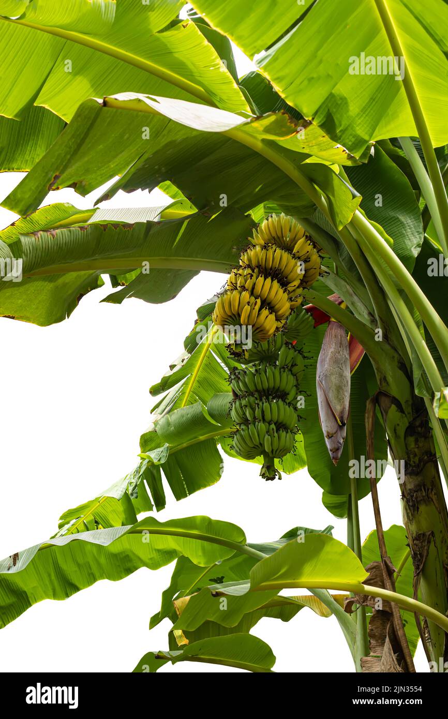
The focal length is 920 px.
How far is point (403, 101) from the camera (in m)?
2.946
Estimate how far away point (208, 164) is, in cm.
306.1
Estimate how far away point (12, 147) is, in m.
3.527
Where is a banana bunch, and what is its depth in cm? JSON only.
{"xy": [267, 404], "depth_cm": 300.0}
